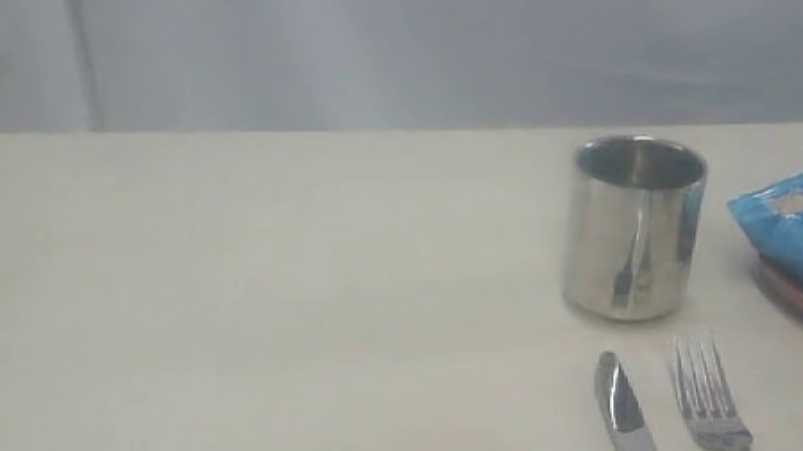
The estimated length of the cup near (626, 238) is 10cm.
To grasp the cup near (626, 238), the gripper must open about 6cm.
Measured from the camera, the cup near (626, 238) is 43cm away.
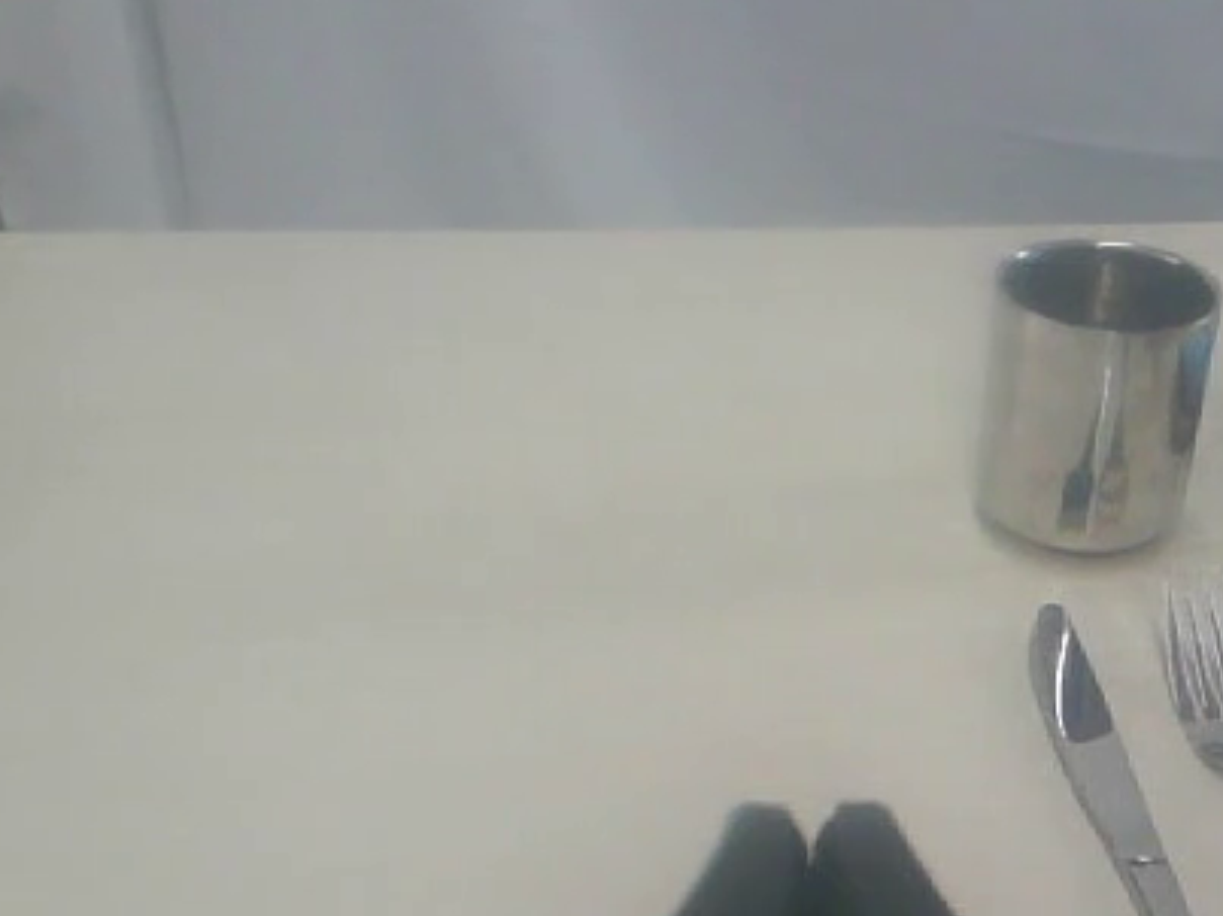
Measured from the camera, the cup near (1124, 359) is 42cm away.
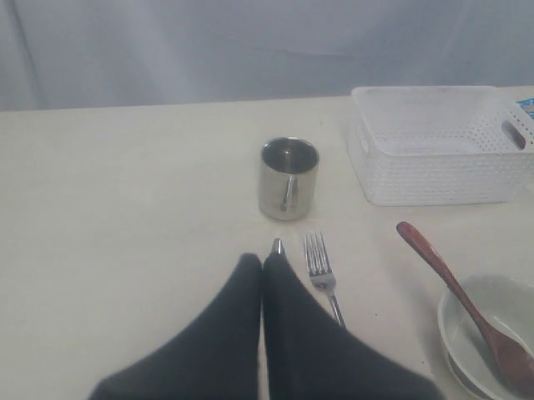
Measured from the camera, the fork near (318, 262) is 45cm away.
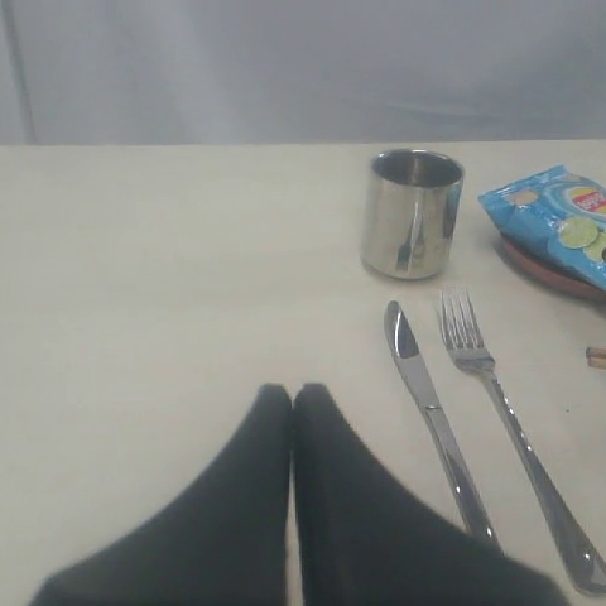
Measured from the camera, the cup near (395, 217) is 43cm away.
